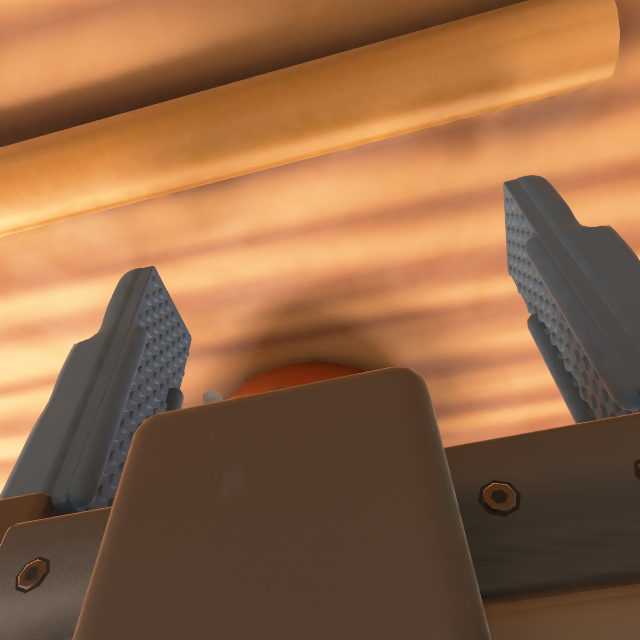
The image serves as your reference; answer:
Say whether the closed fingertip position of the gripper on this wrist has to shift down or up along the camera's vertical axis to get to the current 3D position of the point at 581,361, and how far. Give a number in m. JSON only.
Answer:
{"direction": "down", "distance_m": 0.023}

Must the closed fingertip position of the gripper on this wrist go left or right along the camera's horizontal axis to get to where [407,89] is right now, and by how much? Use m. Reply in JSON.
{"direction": "right", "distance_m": 0.018}

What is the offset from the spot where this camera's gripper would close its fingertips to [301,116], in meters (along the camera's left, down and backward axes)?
(0.008, -0.036, 0.016)

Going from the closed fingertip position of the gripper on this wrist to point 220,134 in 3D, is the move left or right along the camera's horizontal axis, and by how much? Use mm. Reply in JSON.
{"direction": "left", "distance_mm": 29}

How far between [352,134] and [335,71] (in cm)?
1.6

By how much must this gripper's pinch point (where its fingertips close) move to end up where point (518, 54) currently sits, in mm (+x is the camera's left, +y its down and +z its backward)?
(-44, -48, 24)

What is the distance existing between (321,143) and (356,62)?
0.02m

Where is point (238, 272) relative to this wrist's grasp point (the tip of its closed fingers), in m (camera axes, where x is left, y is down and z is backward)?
(0.032, -0.002, -0.040)

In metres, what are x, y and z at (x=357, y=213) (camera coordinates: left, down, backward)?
(-0.012, -0.035, -0.184)

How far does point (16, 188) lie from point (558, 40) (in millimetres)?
143

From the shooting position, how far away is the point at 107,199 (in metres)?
0.16

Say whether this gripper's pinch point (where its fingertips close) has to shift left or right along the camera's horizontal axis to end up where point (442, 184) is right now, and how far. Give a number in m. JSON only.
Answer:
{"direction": "right", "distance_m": 0.035}

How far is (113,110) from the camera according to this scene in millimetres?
162

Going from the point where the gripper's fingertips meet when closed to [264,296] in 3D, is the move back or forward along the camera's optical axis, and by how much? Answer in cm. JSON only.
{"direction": "forward", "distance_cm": 4.7}

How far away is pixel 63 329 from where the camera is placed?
21.2cm

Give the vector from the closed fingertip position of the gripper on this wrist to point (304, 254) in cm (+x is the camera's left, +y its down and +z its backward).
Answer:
(0.9, -0.8, -3.6)

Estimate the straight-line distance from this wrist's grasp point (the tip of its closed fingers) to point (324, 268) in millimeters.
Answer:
40

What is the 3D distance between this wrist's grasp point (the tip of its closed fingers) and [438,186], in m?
0.05

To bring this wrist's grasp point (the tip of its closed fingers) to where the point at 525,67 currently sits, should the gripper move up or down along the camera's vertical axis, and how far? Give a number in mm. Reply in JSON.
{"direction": "up", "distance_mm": 46}

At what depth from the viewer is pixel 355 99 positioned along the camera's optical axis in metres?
0.14
